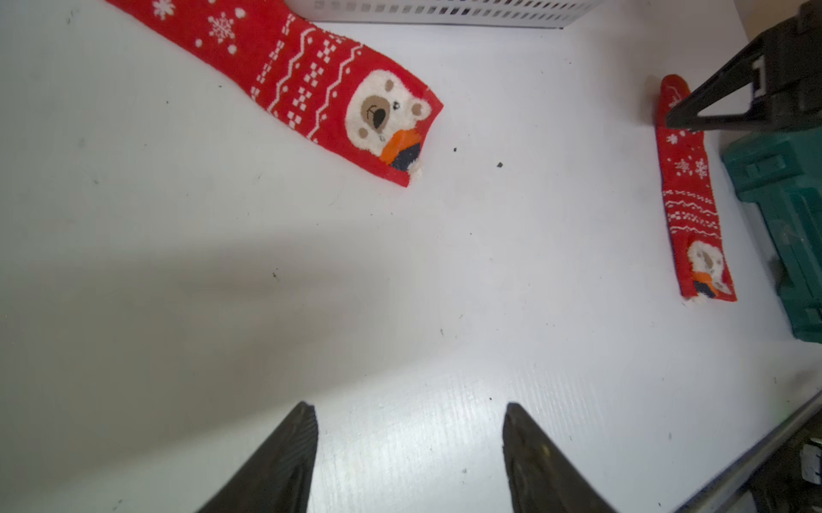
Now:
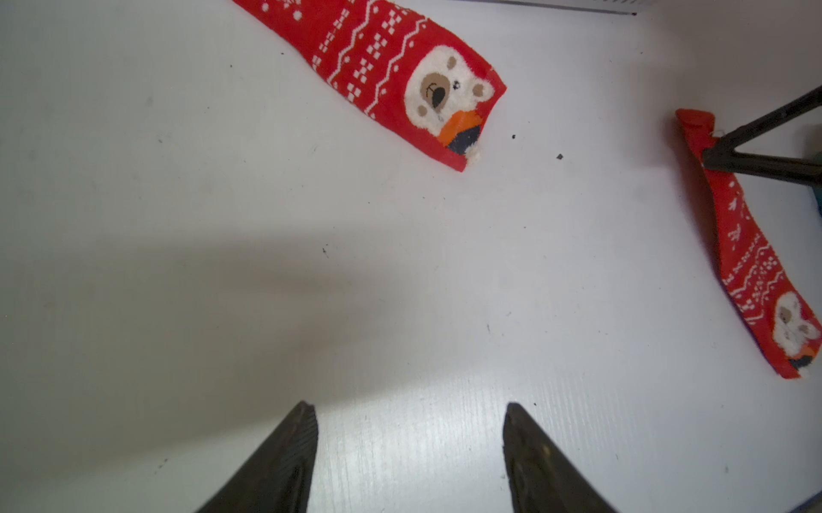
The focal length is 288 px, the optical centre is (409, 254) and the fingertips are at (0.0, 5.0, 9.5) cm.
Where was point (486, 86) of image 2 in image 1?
[423, 105]
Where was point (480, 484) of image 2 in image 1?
[443, 481]
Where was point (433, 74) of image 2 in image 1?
[372, 97]
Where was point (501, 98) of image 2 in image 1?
[439, 115]
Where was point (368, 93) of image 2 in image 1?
[308, 119]
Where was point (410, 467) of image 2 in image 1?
[373, 474]
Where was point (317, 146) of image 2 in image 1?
[261, 173]
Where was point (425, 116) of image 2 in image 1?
[366, 138]
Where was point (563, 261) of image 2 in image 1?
[509, 261]
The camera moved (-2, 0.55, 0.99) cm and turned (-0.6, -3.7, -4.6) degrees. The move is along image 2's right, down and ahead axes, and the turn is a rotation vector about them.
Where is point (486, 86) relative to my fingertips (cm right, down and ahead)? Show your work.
In image 1: (423, 105)
Lens distortion: small
Corrected for the turn = (423, 105) rotated by (0.6, 3.7, 4.6) degrees = (454, 103)
Shift in x = 454 - 486 = -32 px
Pixels from centre = 454 - 409 = 45 px
Depth = (focal length * move right - pixels from centre * move ahead) / shift = (288 * (-2) - 45 * 0.99) / (-32) = (-576 - 44.55) / (-32) = -620.55 / (-32) = 19.4 cm
Right of the camera: about 5.2 cm
Down from the camera: about -10.6 cm
From the fingertips = (right, down, depth) - fingertips = (5.2, -10.6, 19.4) - (0.0, 5.0, 9.5) = (5.2, -15.6, 9.9) cm
Between the fingers? no
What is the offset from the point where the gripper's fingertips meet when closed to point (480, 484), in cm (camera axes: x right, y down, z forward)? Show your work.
In image 1: (443, 481)
Lens distortion: small
Corrected for the turn = (443, 481) rotated by (0.6, 3.7, 4.6) degrees = (443, 481)
Shift in x = 443 - 480 = -37 px
Pixels from centre = 443 - 409 = 34 px
Depth = (focal length * move right - pixels from centre * move ahead) / shift = (288 * (-2) - 34 * 0.99) / (-37) = (-576 - 33.66) / (-37) = -609.66 / (-37) = 16.5 cm
Right of the camera: about 4.1 cm
Down from the camera: about 12.5 cm
From the fingertips = (right, down, depth) - fingertips = (4.1, 12.5, 16.5) - (0.0, 5.0, 9.5) = (4.1, 7.5, 7.0) cm
Between the fingers? no
